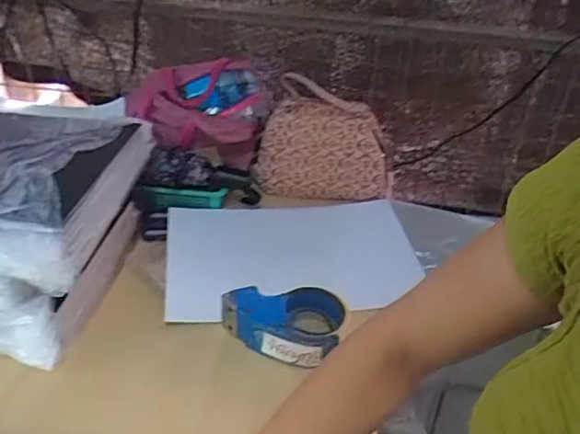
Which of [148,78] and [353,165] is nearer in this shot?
[353,165]

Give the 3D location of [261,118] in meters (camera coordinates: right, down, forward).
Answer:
(-0.053, -0.186, 1.064)

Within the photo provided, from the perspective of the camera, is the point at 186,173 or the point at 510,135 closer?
the point at 186,173

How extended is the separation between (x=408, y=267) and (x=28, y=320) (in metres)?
0.655

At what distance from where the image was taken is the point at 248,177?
1015 mm

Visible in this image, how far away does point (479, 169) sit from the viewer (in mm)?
1221

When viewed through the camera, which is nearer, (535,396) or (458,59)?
(535,396)

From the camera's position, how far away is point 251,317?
73.4cm

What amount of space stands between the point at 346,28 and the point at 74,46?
0.554 m

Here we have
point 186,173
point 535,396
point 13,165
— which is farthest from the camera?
point 186,173

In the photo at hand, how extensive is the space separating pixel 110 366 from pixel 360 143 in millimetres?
553

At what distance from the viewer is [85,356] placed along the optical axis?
2.357 ft

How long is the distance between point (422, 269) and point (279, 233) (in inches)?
10.93

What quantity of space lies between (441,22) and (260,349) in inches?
29.65

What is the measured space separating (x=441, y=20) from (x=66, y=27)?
2.455ft

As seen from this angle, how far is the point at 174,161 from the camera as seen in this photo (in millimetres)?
961

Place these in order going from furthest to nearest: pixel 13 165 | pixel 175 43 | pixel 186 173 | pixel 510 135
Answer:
pixel 510 135 → pixel 175 43 → pixel 186 173 → pixel 13 165

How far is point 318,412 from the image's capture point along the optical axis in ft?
1.467

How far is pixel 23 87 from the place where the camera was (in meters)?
1.208

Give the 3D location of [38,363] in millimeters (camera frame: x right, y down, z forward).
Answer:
(-311, 181, 699)

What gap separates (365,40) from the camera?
110.9 cm

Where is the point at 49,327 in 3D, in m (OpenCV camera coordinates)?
(-0.299, 0.138, 0.705)

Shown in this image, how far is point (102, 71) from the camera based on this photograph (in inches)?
45.57
